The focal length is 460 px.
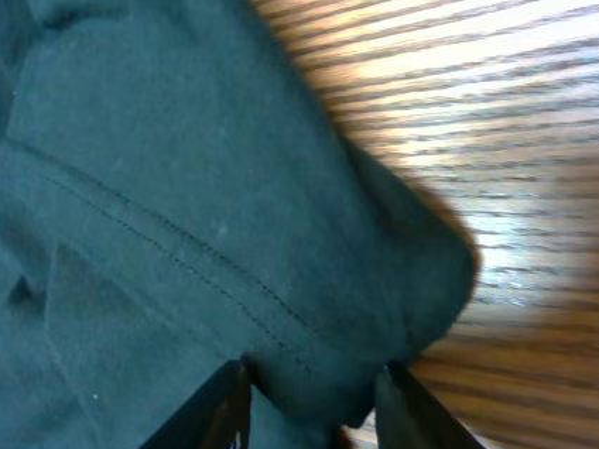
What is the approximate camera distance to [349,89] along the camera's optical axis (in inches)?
4.33

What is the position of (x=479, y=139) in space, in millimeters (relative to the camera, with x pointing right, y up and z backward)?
(38, 18, -95)

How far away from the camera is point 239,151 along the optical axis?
0.116 m

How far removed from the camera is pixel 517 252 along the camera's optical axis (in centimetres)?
9.2

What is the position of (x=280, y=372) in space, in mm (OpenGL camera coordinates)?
(-4, -35, -110)

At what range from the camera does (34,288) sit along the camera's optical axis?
0.159 m

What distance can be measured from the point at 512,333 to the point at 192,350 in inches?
3.16

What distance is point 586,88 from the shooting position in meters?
0.085

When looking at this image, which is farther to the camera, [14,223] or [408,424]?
[14,223]

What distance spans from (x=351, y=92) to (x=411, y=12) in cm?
2.2

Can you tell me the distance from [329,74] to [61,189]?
93 mm

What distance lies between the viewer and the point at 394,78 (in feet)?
0.342

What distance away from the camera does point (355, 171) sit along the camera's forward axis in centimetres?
10.4

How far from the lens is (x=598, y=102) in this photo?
0.084 m

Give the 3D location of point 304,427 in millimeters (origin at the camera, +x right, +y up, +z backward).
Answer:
(1, -50, -114)

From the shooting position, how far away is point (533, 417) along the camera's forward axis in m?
0.091

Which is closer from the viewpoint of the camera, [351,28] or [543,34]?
[543,34]

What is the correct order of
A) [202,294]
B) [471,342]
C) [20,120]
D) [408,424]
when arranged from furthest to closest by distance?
[20,120] → [202,294] → [471,342] → [408,424]

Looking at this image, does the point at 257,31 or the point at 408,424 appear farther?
the point at 257,31

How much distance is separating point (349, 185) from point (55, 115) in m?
0.102

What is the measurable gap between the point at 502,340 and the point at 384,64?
66 mm

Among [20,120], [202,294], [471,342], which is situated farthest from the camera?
[20,120]

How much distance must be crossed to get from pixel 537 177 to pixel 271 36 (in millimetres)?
69
